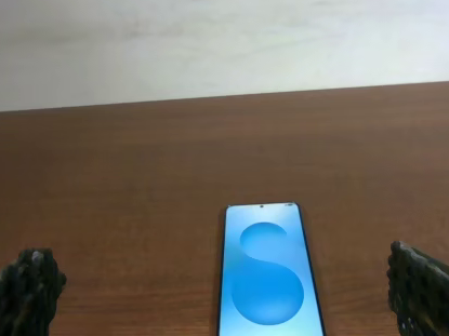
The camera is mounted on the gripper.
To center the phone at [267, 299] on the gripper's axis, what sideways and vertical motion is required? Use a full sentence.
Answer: To center the phone at [267, 299] on the tool axis, the gripper moves 3.2 cm right and 15.3 cm down.
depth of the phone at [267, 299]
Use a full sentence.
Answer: Relative to the camera, the phone at [267, 299] sits at a depth of 26.7 cm.
